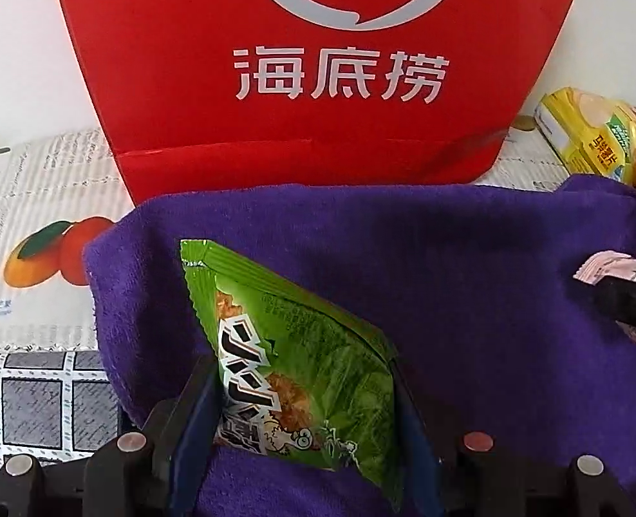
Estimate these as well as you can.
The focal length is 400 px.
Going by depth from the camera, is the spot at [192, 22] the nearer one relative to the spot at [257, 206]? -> Yes
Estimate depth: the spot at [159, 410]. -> 3.2 inches
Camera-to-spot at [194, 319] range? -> 7.0 inches
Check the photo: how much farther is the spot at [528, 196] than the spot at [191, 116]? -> 1.6 inches
